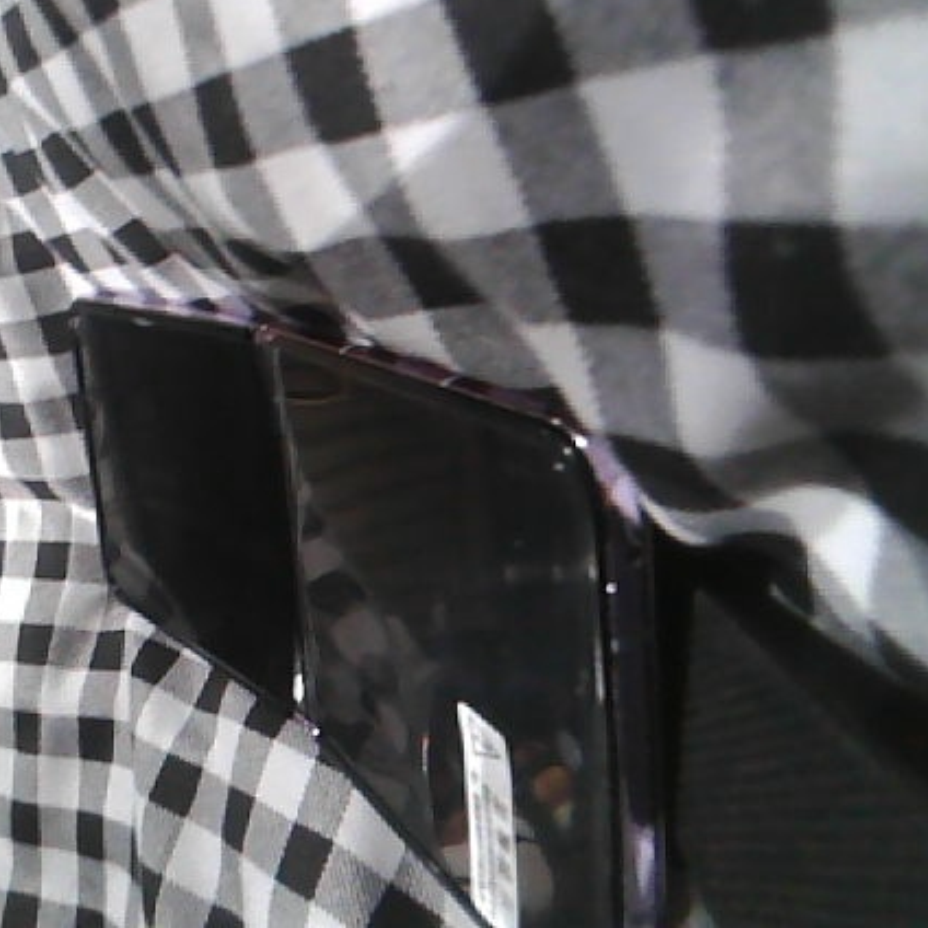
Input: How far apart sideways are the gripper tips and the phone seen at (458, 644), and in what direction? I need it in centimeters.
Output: The off-center distance of the phone seen at (458, 644) from the gripper centerline is 1.8cm right.
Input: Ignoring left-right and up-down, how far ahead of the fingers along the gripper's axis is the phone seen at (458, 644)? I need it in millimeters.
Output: Projected onto the approach axis, the distance from the fingertips to the phone seen at (458, 644) comes to 12mm.
